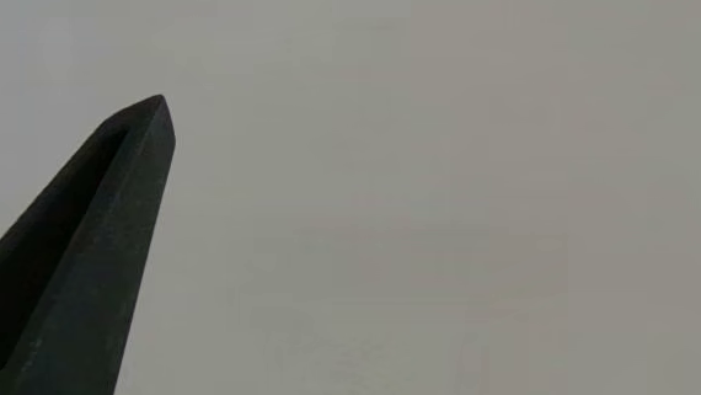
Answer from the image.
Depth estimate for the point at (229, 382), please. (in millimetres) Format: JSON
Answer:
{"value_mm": 206}
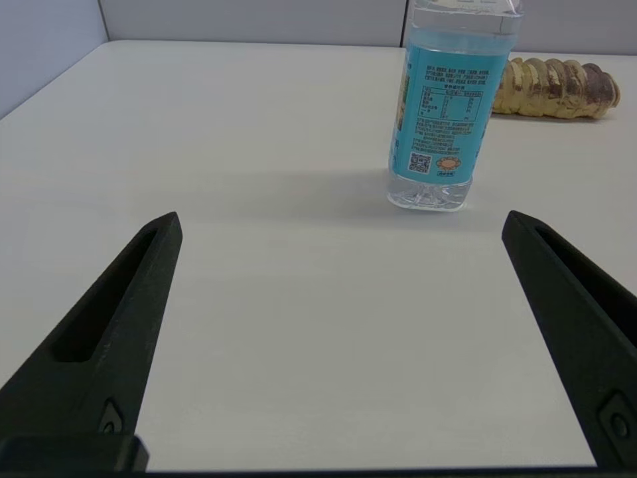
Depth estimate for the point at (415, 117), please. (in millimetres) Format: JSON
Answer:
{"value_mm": 261}
